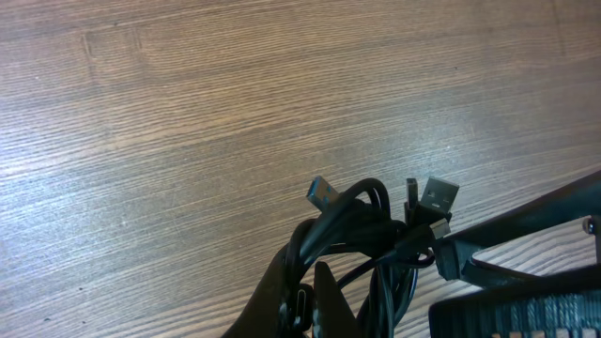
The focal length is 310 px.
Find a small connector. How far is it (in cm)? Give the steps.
Position in the image: (322, 195)
Edge pixels: (311, 202), (329, 184)
Size in the image = √((329 − 311)² + (202 − 184)²) = 25 px
True size ≈ 1.0 cm
Depth = focal length × true size ÷ size in the image = 310 × 1.0 ÷ 25 = 12.4 cm
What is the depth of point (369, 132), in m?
0.279
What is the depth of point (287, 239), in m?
0.253
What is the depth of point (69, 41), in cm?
22.8
